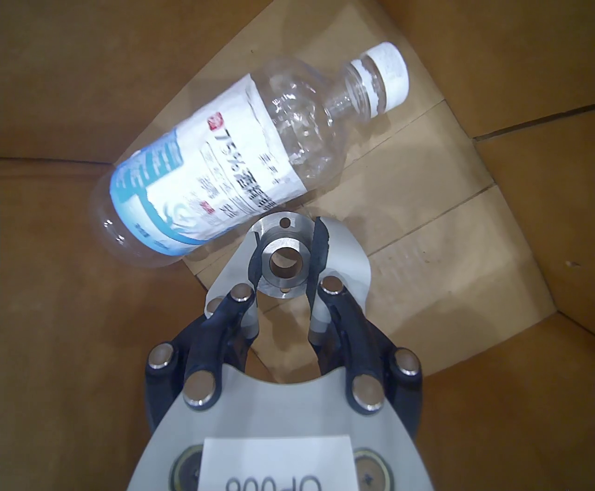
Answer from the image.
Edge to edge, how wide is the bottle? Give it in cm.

Around 5.3 centimeters across.

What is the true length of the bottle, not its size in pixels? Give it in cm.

That's around 17.3 centimeters.

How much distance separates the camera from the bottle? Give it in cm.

Roughly 9.2 centimeters.

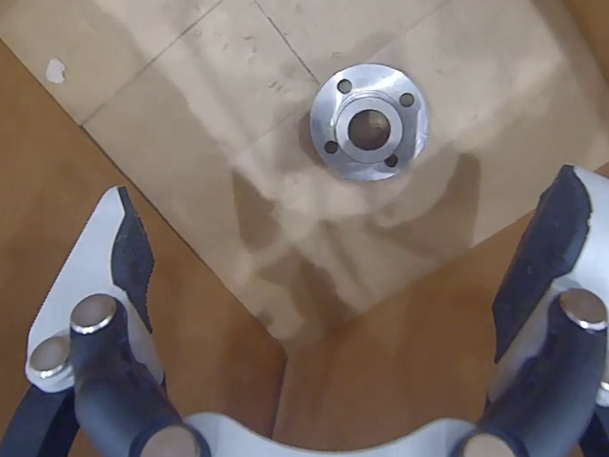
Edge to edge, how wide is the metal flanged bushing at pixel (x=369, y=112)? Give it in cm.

Around 5.5 centimeters across.

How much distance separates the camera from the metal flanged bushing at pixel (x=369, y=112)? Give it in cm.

Roughly 19.0 centimeters.

